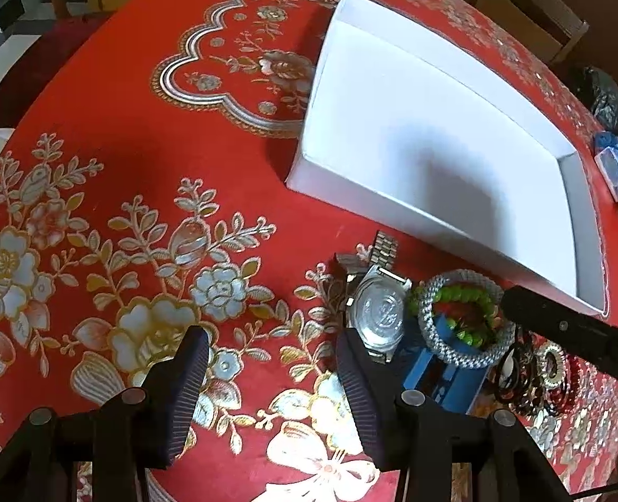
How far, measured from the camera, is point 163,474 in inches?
4.63

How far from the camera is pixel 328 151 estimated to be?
0.195 meters

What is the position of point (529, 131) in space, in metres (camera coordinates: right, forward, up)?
(0.266, 0.303, 0.141)

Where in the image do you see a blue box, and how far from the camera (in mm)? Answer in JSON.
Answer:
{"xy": [433, 379], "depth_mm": 161}

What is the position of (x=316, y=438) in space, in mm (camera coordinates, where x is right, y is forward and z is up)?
(6, 146, -95)

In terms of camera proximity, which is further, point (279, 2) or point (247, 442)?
point (279, 2)

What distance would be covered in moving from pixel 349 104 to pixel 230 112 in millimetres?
85

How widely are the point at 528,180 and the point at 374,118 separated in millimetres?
185

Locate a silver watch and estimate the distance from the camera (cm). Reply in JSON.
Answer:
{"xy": [378, 307], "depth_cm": 15.3}

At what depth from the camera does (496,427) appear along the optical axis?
64 mm

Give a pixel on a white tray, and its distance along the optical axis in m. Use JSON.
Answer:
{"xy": [433, 163], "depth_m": 0.223}

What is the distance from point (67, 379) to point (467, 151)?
315mm

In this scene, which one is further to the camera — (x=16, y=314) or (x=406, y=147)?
(x=406, y=147)

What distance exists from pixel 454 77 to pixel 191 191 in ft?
0.934

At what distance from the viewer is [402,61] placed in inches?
10.08

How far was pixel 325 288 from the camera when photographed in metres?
0.171

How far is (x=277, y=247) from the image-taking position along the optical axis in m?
0.169

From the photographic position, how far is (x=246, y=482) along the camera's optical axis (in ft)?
0.423

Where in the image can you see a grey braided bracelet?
(428, 331)

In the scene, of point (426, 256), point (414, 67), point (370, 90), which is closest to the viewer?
point (426, 256)

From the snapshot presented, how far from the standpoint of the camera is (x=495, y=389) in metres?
0.185
